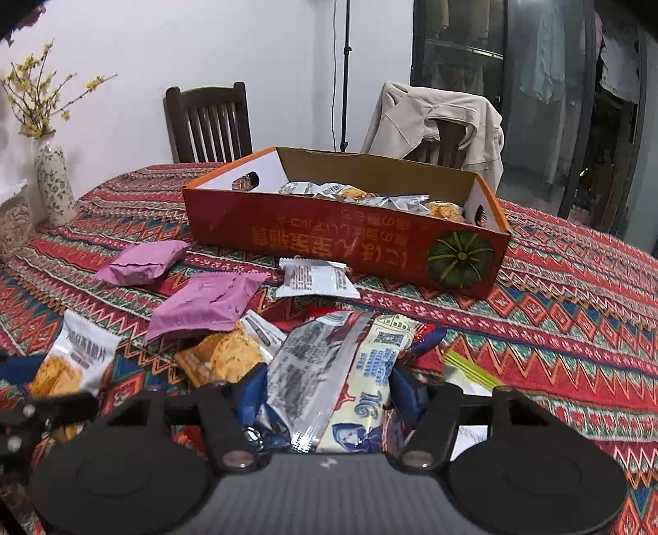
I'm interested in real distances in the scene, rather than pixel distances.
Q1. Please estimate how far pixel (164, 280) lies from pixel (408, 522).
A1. 29.3 cm

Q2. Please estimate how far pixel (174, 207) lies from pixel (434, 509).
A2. 49.9 cm

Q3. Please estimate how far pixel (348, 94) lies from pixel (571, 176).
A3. 148.3 cm

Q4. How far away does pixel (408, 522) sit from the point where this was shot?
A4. 3.8 cm

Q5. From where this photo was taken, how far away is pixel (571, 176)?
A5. 137.9 cm

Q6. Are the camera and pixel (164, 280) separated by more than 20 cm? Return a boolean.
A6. true

